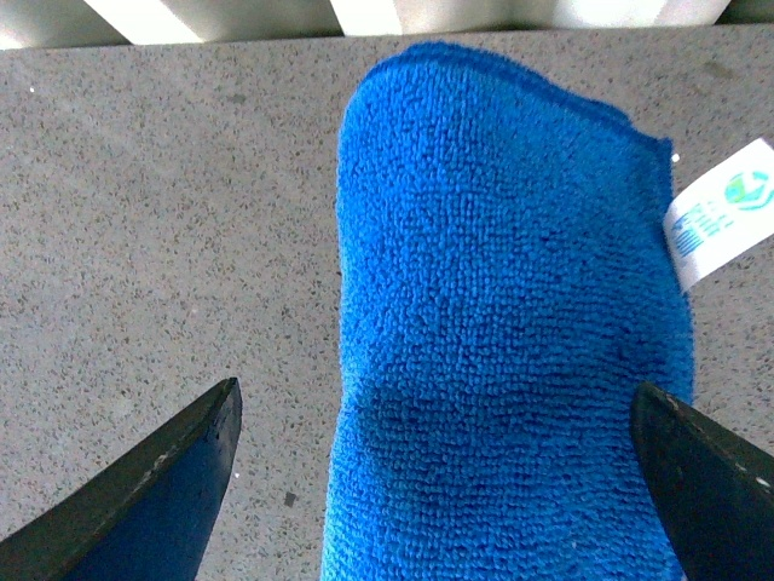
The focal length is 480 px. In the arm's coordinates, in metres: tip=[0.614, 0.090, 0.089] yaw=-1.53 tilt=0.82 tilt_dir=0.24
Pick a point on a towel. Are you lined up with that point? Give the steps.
Towel: at (512, 299)
Spot straight below the gripper: (428, 399)
Offset right in the picture: about 0.018 m
Offset up in the picture: about 0.021 m
Picture right, in the arm's axes = (cos(yaw), sin(yaw)) = (cos(-1.53), sin(-1.53)) = (0.041, -0.999)
Picture up, in the arm's axes = (-sin(yaw), cos(yaw)) = (0.999, 0.041)
Move = offset right * picture right + offset up * picture up = 0.018 * (0.041, -0.999) + 0.021 * (0.999, 0.041) = (0.022, -0.017) m
Goal = tip + move = (0.614, 0.090) + (0.022, -0.017) = (0.636, 0.073) m
Distance to move = sqrt(0.022^2 + (-0.017)^2) = 0.028 m
Lined up (within 0.02 m)? 0.028 >= 0.02, so no
